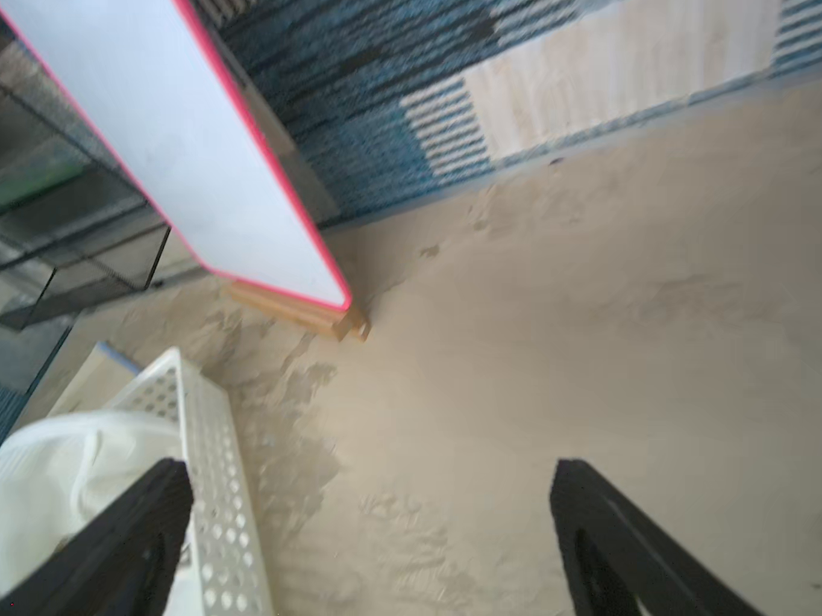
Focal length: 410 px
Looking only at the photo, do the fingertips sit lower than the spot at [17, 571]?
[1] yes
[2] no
2
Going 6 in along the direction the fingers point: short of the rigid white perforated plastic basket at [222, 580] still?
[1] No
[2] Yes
1
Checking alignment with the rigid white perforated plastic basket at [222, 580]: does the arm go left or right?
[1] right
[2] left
2
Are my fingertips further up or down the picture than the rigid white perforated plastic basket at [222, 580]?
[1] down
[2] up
2
